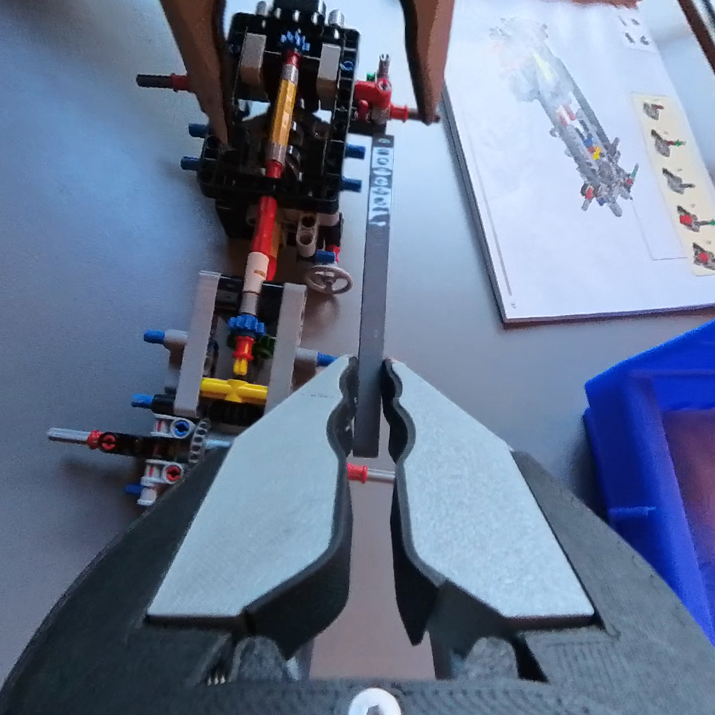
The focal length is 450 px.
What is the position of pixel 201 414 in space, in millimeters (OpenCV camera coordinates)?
(-58, 22, 168)

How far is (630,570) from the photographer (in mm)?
66

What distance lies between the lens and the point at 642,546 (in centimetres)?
18.0

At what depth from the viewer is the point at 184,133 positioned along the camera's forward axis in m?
0.25

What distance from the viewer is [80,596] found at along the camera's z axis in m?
0.06

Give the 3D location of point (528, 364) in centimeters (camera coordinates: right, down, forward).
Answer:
(9.4, 0.6, 24.6)

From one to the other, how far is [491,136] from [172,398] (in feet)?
0.81

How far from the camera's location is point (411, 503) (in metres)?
0.08

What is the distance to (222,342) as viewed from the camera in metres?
0.19

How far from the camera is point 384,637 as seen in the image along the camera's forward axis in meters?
0.18

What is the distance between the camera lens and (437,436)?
98 millimetres

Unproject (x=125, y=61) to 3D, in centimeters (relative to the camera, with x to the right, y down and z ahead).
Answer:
(-11.9, -14.9, 25.6)

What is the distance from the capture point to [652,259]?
0.954 ft
